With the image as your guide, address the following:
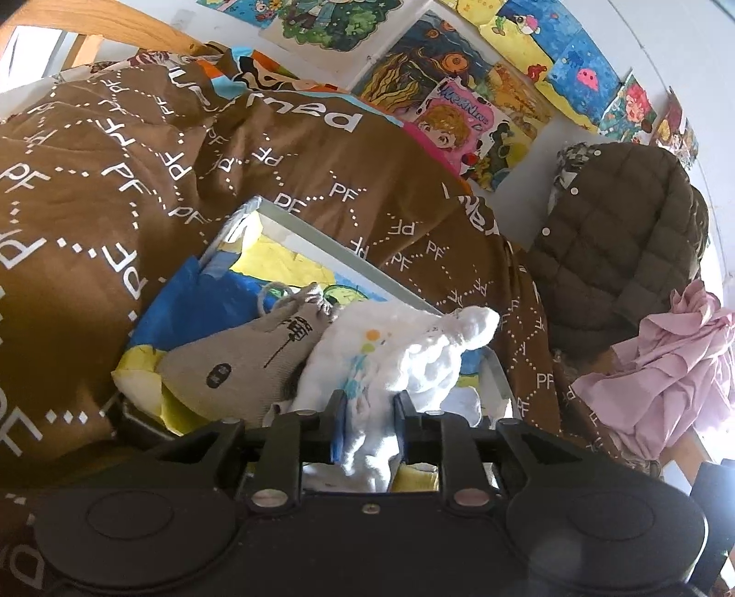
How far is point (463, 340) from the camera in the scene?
165 mm

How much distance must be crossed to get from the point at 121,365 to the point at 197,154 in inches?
10.66

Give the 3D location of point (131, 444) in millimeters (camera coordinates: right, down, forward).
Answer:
(-109, 58, 119)

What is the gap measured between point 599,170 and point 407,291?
0.71 m

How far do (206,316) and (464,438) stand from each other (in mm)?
151

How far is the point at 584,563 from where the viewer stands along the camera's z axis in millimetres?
36

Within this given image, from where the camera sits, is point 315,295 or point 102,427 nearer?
point 102,427

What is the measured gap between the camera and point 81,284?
10.8 cm

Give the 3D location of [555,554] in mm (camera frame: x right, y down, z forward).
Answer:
(30, 39, 40)

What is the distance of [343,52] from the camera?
71.3 centimetres

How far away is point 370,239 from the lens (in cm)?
41.0

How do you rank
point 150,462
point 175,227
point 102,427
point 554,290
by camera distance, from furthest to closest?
point 554,290, point 175,227, point 102,427, point 150,462

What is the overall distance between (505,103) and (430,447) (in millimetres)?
1069

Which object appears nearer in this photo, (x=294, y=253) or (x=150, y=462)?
(x=150, y=462)

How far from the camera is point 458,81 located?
78.5 centimetres

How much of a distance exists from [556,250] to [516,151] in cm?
38.7

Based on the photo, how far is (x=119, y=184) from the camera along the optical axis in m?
0.16

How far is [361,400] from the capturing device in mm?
139

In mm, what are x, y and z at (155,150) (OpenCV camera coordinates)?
(-185, -142, 226)

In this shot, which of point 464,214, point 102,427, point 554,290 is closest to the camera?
point 102,427

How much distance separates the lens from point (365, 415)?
0.441ft

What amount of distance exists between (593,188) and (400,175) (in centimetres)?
57.4

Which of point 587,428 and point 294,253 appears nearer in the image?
point 294,253
